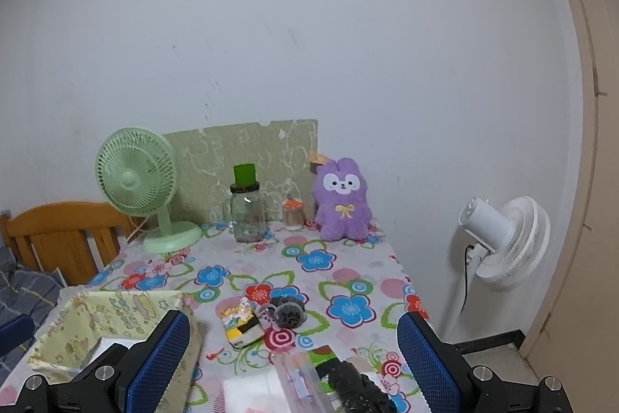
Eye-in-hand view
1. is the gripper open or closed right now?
Open
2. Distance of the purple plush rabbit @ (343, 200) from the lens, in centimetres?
66.2 cm.
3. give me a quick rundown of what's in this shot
A table with a floral cover holds a green fan, a glass jar, a purple plush toy, a fabric-lined basket and some small items, with a white fan standing to the right by a pale wall.
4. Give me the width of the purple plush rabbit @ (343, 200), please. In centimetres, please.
13.0 cm.
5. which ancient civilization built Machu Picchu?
The Inca
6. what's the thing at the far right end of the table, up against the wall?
It's a purple plush toy with a white face and a yellow bow.
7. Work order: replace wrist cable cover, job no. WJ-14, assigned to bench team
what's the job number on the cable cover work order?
The job number is WJ-14.
